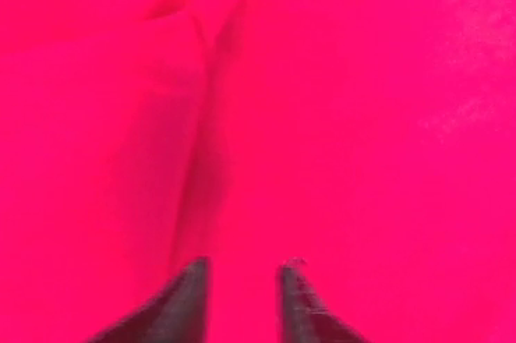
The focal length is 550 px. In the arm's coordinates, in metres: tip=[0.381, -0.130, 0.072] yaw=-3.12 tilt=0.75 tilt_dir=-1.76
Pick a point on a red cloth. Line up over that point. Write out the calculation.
Red cloth: at (428, 87)
Going straight down, the gripper lands at: (219, 236)
Error right in the picture ≈ 0.082 m
Error up in the picture ≈ 0.058 m
Picture right, in the arm's axes = (cos(yaw), sin(yaw)) = (cos(-3.12), sin(-3.12)) = (-1.000, -0.022)
Picture up, in the arm's axes = (-sin(yaw), cos(yaw)) = (0.022, -1.000)
Move = error right × picture right + error up × picture up = 0.082 × (-1.000, -0.022) + 0.058 × (0.022, -1.000) = (-0.081, -0.060) m
Goal = tip + move = (0.381, -0.130) + (-0.081, -0.060) = (0.300, -0.190) m
Length of the move = √((-0.081)² + (-0.060)²) = 0.101 m
Lined up before moving (within 0.02 m)? 0.101 ≥ 0.02, so no
